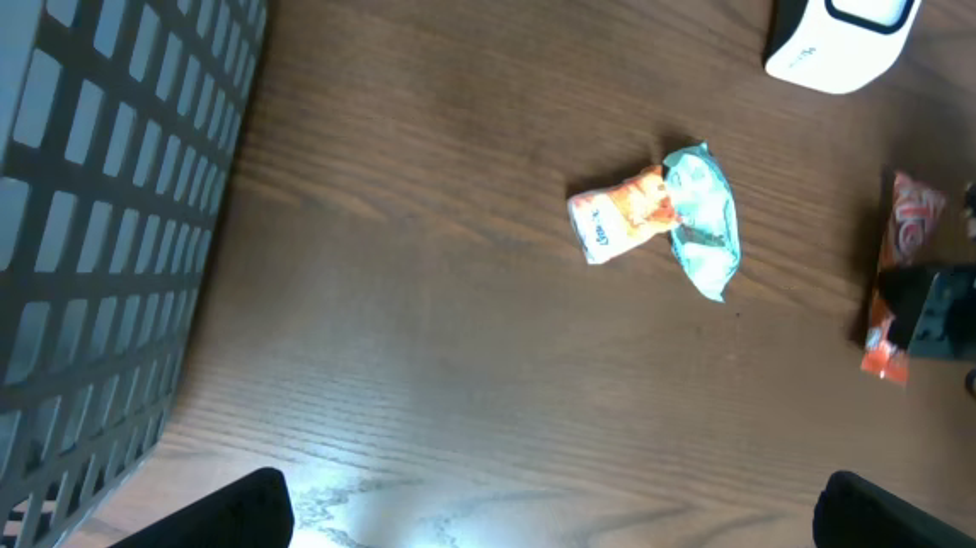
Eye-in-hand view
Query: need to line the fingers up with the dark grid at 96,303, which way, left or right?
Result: left
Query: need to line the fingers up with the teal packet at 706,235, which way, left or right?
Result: right
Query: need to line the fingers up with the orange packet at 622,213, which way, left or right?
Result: right
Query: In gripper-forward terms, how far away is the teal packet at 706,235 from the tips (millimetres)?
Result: 324
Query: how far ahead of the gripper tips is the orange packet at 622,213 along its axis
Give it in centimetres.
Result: 31.7
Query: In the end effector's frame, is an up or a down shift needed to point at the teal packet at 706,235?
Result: down
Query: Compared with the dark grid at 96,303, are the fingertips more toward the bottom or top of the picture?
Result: bottom
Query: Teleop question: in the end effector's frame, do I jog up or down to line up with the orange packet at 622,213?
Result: down
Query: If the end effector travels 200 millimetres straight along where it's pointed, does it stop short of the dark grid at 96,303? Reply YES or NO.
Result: NO
